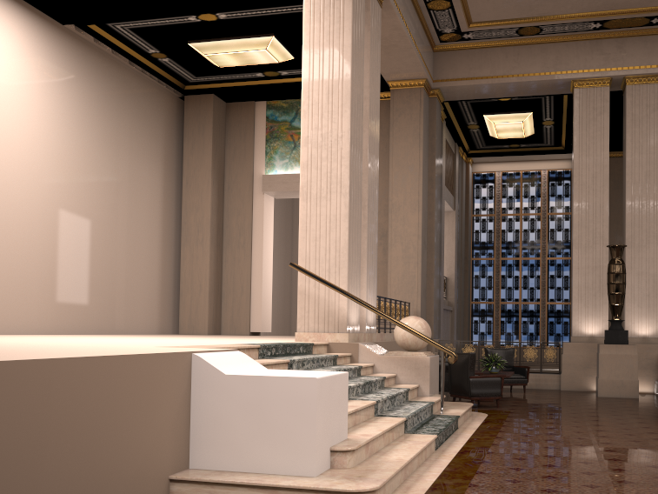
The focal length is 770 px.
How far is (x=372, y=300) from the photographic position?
11515 millimetres

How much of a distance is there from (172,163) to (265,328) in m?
4.26

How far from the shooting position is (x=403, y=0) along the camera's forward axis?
44.3 feet

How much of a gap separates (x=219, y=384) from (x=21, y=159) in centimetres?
873

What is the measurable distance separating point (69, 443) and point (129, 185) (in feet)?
40.0

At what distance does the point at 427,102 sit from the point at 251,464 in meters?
12.5

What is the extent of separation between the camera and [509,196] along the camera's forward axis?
2331 centimetres

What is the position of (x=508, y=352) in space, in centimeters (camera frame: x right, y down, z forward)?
(350, 206, 1478)

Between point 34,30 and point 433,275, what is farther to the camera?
point 433,275

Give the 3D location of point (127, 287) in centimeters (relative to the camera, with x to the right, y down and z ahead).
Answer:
(-405, 82, 1551)

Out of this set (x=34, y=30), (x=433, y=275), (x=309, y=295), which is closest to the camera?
(x=309, y=295)

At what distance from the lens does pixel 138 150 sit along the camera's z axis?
16.1m

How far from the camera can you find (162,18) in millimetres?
13771

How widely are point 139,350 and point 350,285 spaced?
511cm

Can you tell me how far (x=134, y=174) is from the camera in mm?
15885

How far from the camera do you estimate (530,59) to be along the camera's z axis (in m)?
16.1

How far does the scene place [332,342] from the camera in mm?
10101

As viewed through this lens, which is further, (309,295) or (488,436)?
(309,295)

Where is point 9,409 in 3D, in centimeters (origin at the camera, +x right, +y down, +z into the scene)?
(-150, 76, 359)

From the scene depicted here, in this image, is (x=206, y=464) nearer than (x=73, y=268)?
Yes

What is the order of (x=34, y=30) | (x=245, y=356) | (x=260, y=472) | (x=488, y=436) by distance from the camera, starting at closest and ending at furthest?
(x=260, y=472), (x=245, y=356), (x=488, y=436), (x=34, y=30)

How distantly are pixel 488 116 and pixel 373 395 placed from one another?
1246cm

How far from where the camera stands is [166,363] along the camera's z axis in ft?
16.5
